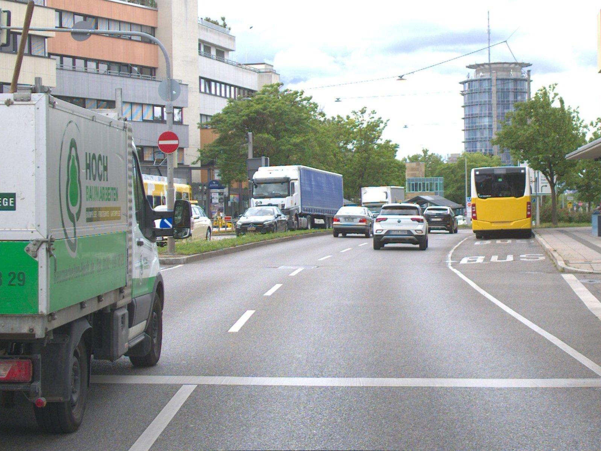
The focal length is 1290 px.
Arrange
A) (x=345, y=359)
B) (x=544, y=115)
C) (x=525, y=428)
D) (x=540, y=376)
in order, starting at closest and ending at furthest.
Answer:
(x=525, y=428) → (x=540, y=376) → (x=345, y=359) → (x=544, y=115)

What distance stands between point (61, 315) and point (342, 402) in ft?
10.8

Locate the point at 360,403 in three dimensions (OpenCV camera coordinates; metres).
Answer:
(0.46, 1.35, 9.84)

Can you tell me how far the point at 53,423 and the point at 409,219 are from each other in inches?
1369

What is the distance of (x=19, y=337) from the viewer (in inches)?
250

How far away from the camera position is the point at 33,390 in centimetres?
723

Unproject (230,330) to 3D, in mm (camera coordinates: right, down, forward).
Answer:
(-814, 1219, 15017)

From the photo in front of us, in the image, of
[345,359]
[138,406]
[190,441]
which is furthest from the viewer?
[345,359]

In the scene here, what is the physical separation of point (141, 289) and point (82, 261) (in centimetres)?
281

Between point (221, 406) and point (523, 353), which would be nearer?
point (221, 406)

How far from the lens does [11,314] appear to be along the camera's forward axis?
247 inches

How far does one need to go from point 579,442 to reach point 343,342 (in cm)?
589

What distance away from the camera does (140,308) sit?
1046cm

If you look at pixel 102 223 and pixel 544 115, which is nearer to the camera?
pixel 102 223

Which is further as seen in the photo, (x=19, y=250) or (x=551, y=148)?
(x=551, y=148)

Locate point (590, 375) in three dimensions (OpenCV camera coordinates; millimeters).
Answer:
(2567, 1318, 11396)

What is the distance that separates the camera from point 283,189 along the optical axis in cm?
7577

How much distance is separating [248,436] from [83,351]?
135 centimetres

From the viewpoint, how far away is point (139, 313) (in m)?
10.4

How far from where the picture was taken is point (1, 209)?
627cm

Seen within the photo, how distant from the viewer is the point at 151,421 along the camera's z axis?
29.4ft

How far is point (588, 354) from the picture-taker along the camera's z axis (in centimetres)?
1285

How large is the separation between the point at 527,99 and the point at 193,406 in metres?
65.3
